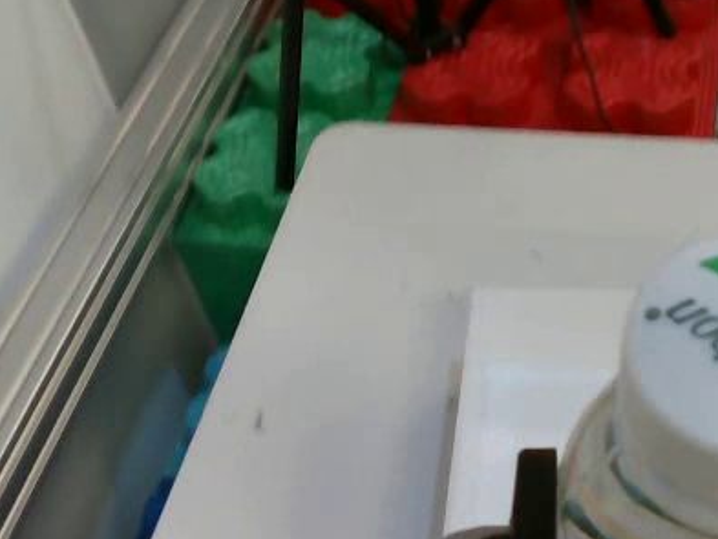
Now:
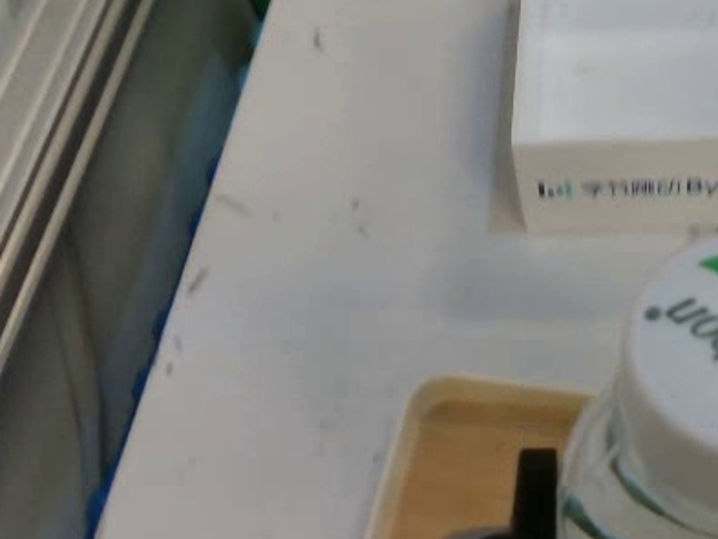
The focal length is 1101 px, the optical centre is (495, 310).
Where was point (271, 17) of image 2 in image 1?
[219, 395]
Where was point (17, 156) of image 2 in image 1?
out of view
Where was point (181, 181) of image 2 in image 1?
[122, 500]
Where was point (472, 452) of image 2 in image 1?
out of view
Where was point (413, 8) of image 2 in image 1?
[360, 394]
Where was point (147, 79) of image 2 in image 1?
[96, 406]
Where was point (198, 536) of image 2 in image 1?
out of view
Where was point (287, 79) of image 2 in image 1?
[228, 464]
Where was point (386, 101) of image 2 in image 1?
[325, 494]
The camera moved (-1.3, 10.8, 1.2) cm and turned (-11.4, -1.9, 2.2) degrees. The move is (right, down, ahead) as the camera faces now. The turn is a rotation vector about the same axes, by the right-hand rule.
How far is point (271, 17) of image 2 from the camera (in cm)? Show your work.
In image 1: (219, 395)
Lens distortion: small
Without the rotation = (219, 395) rotated by (11.4, 1.9, -2.2) degrees = (256, 185)
Parallax in y = 185 − 17 = 168 px
Pixels from centre = 185 − 310 = -125 px
Depth = (focal length × move down − pixels from centre × move ahead) ÷ parallax = (1101 × 10.8 − (-125) × 1.2) ÷ 168 = (11890.8 − (-150)) ÷ 168 = 12040.8 ÷ 168 = 71.7 cm
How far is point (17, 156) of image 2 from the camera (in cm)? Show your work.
In image 1: out of view, so can't triangulate
Depth ≈ 70.8 cm
